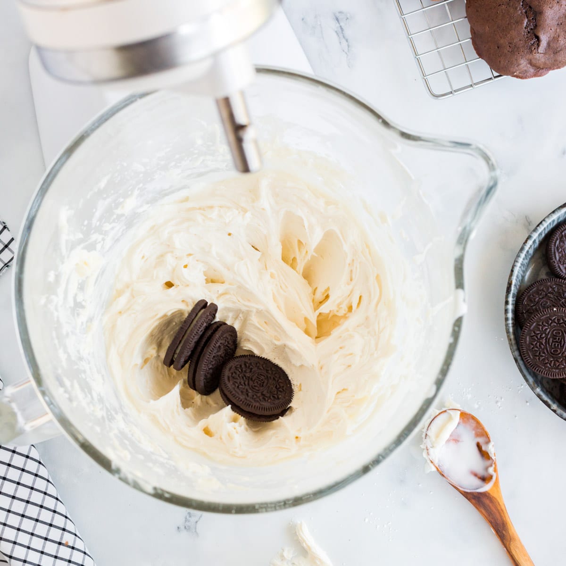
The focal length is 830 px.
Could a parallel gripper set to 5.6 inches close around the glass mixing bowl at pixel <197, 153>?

No.

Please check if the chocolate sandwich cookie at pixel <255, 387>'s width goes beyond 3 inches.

No.

